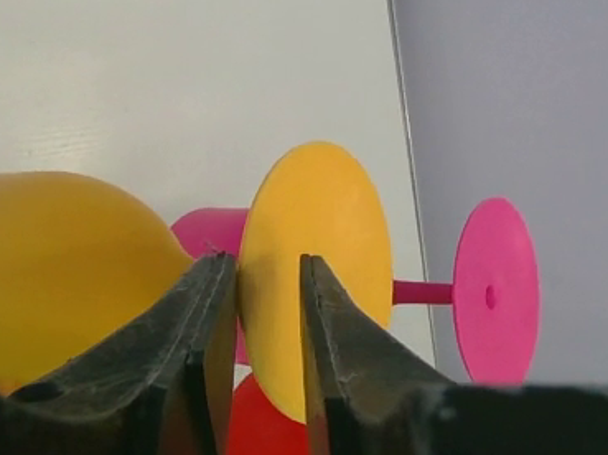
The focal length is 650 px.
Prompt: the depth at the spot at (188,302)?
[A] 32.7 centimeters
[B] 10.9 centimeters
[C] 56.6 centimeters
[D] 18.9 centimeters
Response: [B] 10.9 centimeters

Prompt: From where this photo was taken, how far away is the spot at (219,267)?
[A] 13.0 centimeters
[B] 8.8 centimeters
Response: [A] 13.0 centimeters

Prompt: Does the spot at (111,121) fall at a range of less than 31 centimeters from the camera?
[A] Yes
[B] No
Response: [B] No

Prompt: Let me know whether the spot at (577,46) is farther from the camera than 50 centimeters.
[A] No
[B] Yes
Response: [B] Yes

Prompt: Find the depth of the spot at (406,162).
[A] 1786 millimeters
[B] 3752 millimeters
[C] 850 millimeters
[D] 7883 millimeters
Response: [C] 850 millimeters

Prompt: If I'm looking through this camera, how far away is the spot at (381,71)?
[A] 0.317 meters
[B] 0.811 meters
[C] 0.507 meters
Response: [B] 0.811 meters

